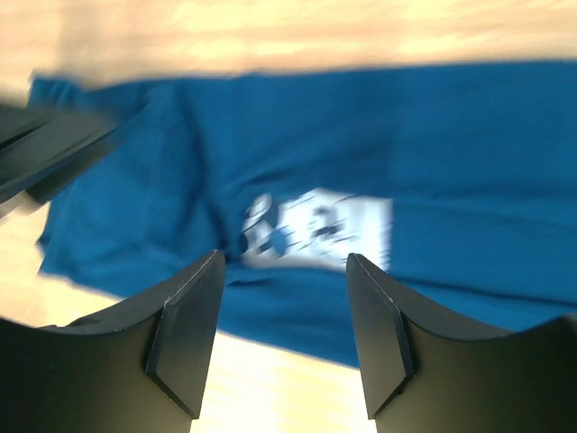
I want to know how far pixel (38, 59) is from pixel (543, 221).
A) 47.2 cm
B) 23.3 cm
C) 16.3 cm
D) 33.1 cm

A

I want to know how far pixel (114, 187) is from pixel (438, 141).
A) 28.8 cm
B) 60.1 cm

A

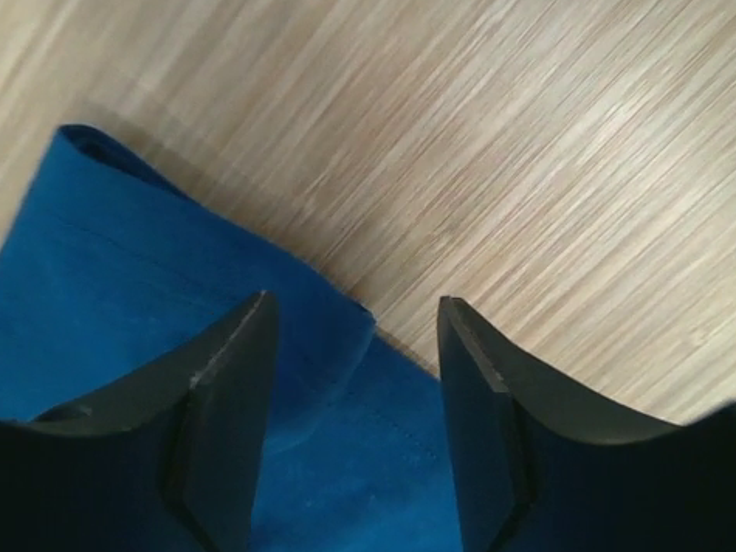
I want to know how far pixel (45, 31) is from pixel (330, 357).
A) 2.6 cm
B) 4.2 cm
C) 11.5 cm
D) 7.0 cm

C

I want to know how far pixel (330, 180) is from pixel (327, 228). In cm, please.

1.4 cm.

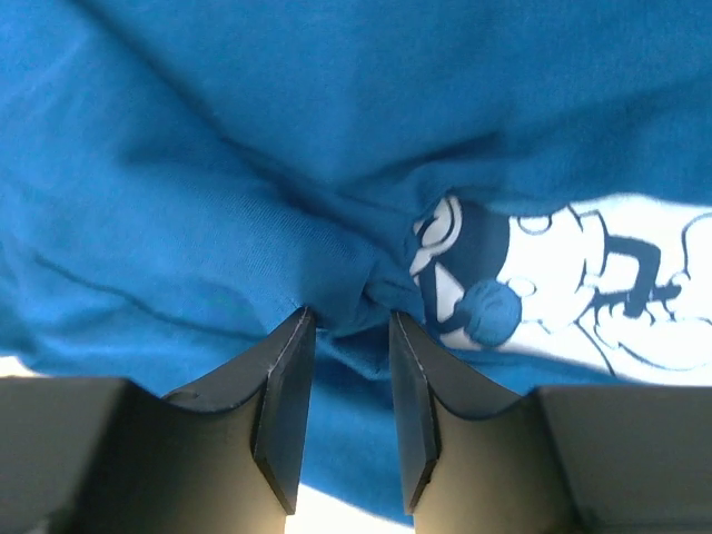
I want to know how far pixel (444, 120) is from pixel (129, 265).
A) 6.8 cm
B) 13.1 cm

B

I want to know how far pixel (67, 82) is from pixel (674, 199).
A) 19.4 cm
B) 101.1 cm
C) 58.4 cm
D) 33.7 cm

A

